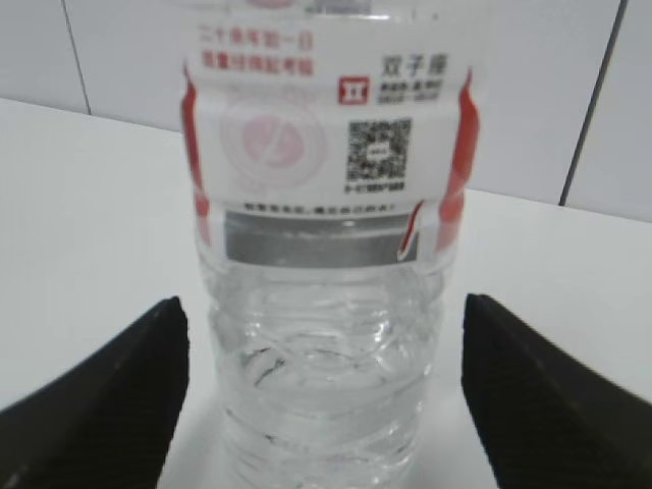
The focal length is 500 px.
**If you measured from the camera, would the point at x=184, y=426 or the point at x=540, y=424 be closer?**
point at x=540, y=424

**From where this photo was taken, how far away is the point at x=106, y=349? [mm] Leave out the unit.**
93

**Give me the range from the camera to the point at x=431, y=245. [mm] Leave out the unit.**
292

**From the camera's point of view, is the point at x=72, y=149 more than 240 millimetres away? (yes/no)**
Yes

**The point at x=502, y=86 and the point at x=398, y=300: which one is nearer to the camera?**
point at x=398, y=300

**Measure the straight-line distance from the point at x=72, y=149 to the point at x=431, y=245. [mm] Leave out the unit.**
295

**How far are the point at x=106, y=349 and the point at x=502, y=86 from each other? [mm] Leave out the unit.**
285

